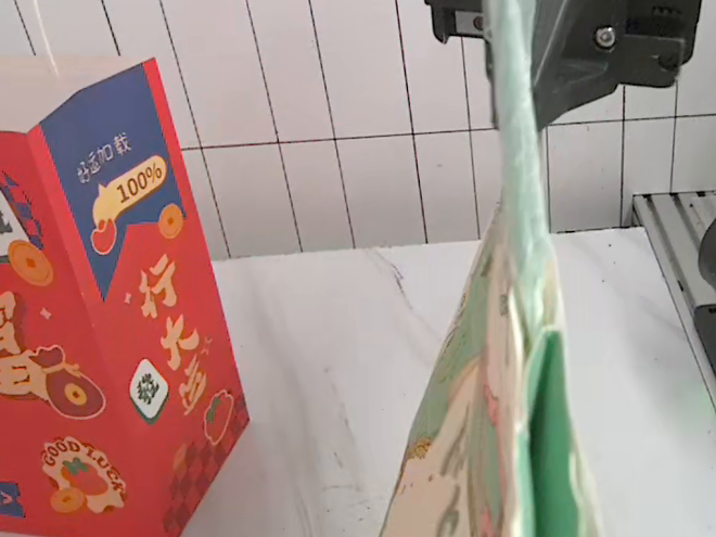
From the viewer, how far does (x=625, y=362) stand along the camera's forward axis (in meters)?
0.559

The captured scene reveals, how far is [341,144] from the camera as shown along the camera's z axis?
0.759 meters

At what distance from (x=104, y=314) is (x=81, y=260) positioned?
1.35 inches

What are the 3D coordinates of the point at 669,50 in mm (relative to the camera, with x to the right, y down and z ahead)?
(112, -73, 241)

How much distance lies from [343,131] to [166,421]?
0.355m

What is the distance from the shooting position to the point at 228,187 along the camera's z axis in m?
0.803

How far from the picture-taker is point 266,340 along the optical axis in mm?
661

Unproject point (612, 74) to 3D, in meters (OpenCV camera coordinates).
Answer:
(0.091, -0.064, 0.242)

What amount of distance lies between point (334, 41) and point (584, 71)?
0.505 metres

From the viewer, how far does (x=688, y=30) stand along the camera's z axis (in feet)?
0.789

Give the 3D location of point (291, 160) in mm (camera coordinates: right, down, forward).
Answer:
(-61, -107, 777)

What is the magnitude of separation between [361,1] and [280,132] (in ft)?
0.509

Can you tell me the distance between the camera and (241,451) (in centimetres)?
56.0

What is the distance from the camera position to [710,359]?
1.752 feet

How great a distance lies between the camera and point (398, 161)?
76.0cm

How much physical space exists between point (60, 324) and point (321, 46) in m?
0.375

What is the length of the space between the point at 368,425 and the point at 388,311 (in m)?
0.131

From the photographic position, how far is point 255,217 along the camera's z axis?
0.818 metres
